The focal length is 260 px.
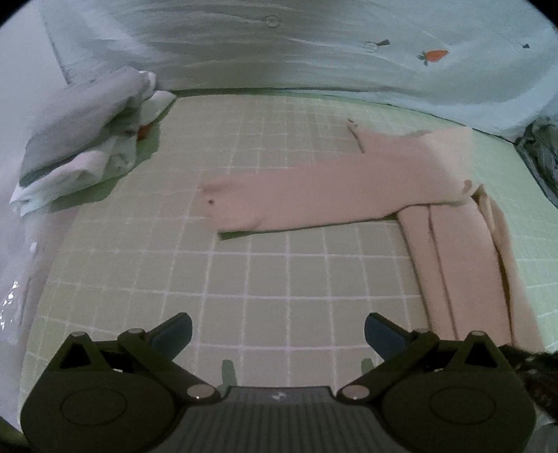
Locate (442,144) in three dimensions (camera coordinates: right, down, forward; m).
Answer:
(0.258, -0.137, 0.346)

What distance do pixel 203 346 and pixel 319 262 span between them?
0.442 feet

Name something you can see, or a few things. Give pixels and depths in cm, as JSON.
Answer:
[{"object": "green checked mat", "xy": [243, 279], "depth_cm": 23.9}, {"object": "pink long-sleeved garment", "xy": [352, 187], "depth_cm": 32.7}]

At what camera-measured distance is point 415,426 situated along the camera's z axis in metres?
0.038

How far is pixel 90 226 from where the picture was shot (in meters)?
0.275

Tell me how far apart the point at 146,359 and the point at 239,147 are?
1.156 ft

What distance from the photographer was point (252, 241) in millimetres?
267

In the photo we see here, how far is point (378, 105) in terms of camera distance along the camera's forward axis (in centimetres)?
53.4

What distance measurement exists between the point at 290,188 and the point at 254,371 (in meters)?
0.214

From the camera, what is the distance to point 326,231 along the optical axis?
28.0cm

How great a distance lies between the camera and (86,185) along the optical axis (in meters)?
0.303

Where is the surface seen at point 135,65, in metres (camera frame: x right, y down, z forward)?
(-0.312, -0.365, 0.435)

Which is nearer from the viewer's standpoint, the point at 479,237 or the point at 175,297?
the point at 175,297

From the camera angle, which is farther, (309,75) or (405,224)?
(309,75)

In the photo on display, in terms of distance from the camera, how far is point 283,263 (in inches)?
9.91

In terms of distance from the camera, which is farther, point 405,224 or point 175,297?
point 405,224

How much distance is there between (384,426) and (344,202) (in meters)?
0.282

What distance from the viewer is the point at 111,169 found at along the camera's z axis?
1.072ft
